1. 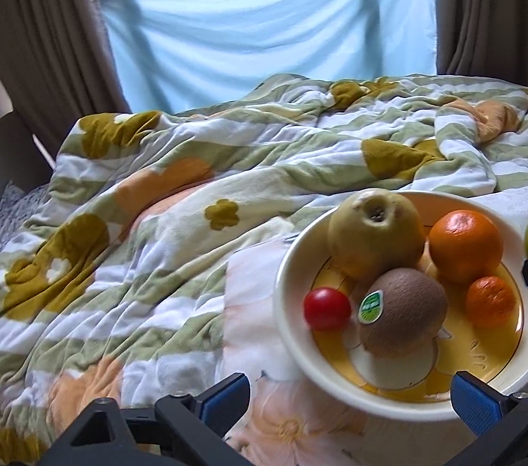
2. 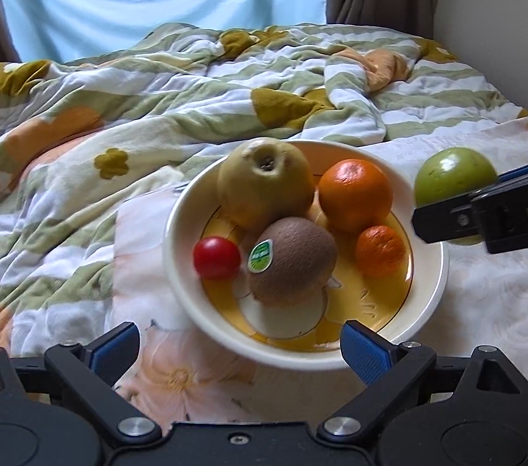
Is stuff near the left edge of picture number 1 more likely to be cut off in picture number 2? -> Yes.
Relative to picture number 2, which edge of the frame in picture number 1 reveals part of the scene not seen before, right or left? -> Left.
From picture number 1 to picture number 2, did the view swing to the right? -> Yes.
